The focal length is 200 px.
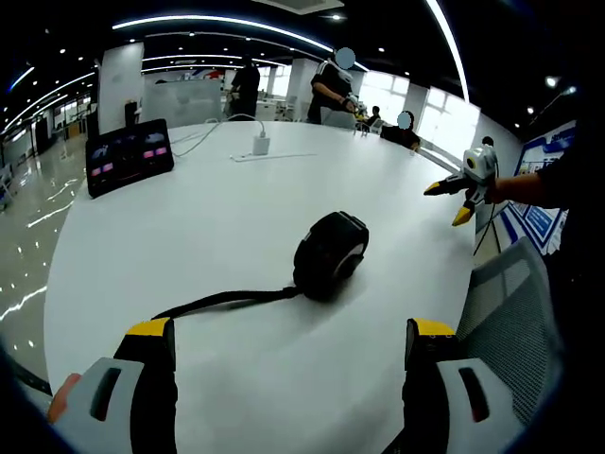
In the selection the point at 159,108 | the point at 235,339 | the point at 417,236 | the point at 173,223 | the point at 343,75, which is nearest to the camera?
the point at 235,339

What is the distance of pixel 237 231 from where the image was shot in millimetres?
290

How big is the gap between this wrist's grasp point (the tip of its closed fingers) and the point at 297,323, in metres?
0.086

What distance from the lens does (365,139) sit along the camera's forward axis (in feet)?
4.387

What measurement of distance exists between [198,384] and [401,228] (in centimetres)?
43.1

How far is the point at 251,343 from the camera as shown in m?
0.165

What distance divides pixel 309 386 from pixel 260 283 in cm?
12.8

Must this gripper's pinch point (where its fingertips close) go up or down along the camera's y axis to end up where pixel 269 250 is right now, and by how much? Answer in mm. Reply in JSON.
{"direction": "up", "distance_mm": 31}

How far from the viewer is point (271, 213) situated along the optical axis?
1.117 feet

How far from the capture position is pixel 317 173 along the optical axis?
52.7 centimetres

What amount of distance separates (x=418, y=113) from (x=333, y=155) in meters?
5.077

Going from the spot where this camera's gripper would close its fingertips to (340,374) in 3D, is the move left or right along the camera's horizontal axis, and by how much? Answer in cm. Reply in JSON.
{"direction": "right", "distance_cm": 3.9}

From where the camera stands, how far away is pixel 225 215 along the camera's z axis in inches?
12.30

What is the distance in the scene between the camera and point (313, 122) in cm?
153.4

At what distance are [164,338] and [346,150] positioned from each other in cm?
92.6

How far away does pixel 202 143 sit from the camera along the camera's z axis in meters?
0.606

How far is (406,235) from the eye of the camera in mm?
374

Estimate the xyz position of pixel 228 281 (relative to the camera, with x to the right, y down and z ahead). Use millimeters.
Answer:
(-80, 60, 218)

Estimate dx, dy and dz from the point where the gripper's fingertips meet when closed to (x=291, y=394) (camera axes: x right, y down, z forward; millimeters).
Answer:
(-8, 90, 19)

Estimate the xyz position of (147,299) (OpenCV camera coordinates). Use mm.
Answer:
(-170, 79, 171)

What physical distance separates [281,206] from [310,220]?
6.1 cm

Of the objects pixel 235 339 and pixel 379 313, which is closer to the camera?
pixel 235 339

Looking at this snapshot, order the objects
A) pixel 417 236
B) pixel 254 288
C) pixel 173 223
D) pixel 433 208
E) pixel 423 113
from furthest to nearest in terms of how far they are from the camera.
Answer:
pixel 423 113 > pixel 433 208 > pixel 417 236 > pixel 173 223 > pixel 254 288

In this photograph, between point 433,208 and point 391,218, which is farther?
point 433,208

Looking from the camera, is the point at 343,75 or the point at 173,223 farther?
the point at 343,75

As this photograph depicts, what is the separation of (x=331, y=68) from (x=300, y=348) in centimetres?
176.6

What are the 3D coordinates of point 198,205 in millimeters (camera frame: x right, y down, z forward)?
(-174, -42, 321)
